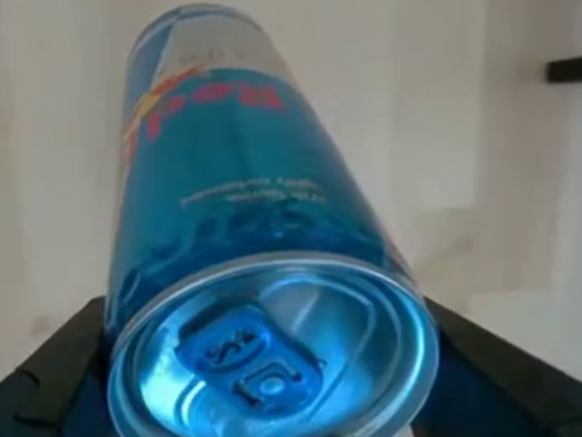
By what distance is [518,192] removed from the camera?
0.313 m

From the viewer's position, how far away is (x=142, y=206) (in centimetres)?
9.2

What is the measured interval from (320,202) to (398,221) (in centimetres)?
22.1

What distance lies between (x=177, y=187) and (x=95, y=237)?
193mm

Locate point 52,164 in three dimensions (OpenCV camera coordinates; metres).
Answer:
(-0.114, -0.026, 0.257)

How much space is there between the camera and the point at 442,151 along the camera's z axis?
0.301 meters

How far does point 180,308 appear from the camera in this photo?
76 millimetres

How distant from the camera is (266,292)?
7.7cm

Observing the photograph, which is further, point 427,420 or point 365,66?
point 365,66

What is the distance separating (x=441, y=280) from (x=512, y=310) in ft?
0.146

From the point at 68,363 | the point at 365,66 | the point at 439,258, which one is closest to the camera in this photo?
the point at 68,363

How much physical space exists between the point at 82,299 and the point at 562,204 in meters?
0.254

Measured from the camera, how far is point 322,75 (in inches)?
11.07

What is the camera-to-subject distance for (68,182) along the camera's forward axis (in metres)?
0.260

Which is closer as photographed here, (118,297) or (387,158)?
(118,297)

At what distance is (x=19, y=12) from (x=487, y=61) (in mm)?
227

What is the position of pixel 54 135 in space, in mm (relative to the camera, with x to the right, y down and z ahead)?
(-112, -40, 256)

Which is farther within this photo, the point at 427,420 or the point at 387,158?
the point at 387,158

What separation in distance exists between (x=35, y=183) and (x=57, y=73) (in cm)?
5.3

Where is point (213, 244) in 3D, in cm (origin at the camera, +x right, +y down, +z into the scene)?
(-1.1, 0.4, 7.6)

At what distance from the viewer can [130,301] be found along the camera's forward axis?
0.250ft

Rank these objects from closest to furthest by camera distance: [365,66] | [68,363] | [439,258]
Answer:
[68,363], [365,66], [439,258]

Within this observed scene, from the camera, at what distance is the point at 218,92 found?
0.115 meters
